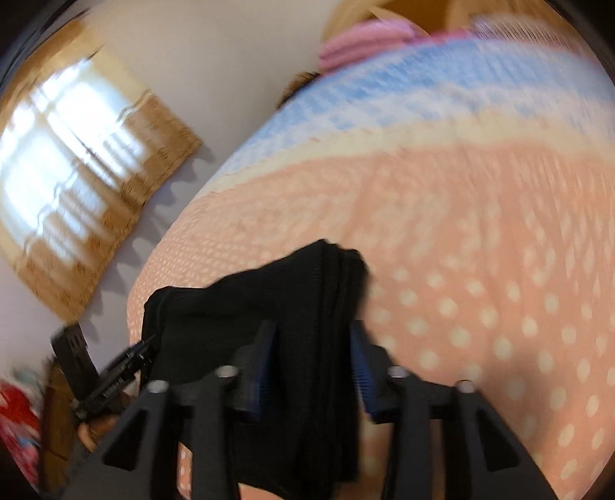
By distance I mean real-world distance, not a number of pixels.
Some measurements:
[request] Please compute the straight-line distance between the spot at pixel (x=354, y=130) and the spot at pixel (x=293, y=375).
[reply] 31.9 cm
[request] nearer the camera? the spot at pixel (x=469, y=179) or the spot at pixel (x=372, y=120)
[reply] the spot at pixel (x=469, y=179)
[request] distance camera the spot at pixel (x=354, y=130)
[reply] 29.6 cm
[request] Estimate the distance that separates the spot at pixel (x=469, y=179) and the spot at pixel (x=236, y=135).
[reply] 180.2 cm
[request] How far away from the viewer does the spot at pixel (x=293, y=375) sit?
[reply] 10.8 cm
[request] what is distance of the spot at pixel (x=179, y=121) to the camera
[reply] 117.1 cm
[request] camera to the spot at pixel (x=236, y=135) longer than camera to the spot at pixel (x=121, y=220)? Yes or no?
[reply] yes
